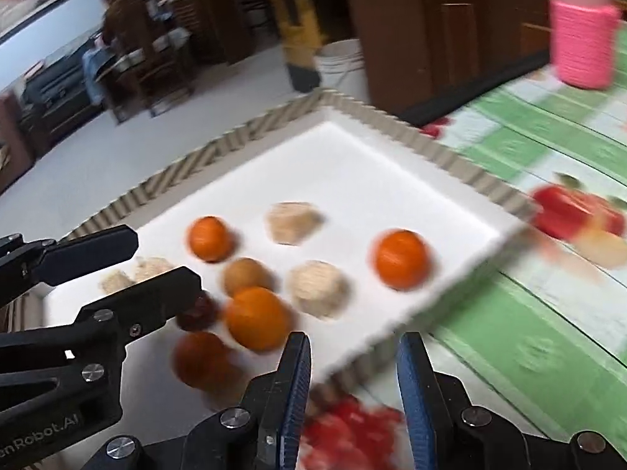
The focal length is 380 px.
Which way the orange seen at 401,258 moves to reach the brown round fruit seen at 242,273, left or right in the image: left.
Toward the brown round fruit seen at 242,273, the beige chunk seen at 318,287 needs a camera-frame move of 44mm to the left, 7mm up and 9mm forward.
